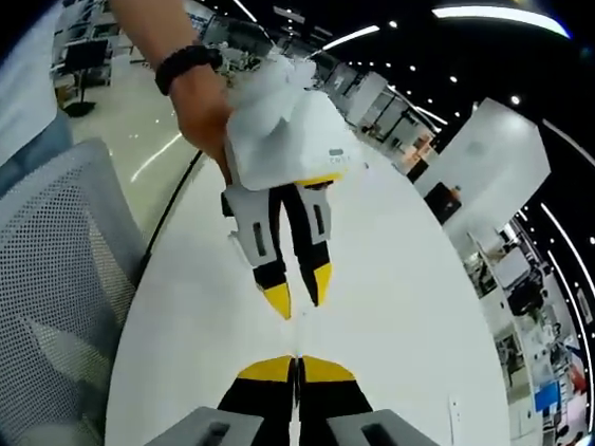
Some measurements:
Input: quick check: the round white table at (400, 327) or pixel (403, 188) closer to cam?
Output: The round white table at (400, 327)
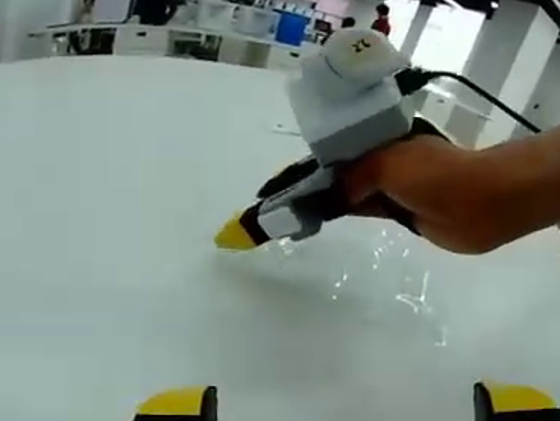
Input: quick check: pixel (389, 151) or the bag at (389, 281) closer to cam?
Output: Pixel (389, 151)
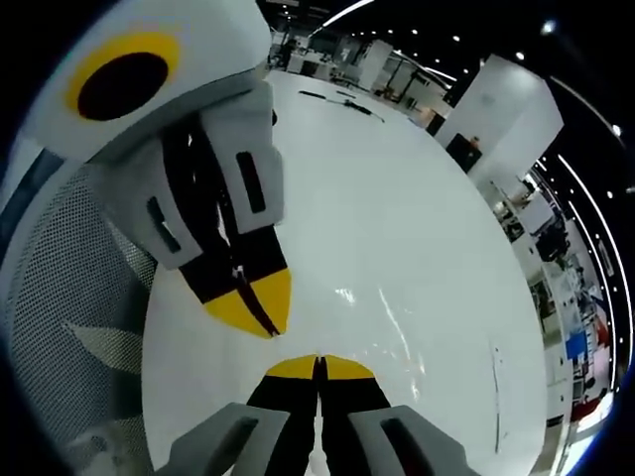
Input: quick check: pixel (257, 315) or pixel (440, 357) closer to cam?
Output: Pixel (257, 315)
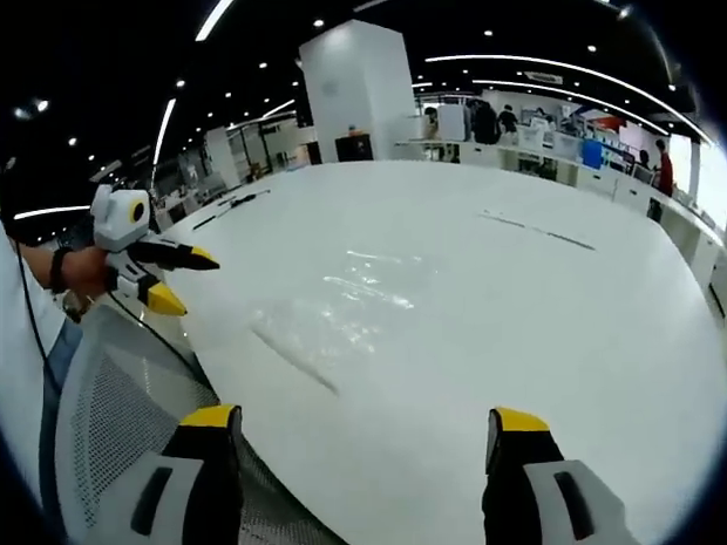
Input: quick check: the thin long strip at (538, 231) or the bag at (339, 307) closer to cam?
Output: The bag
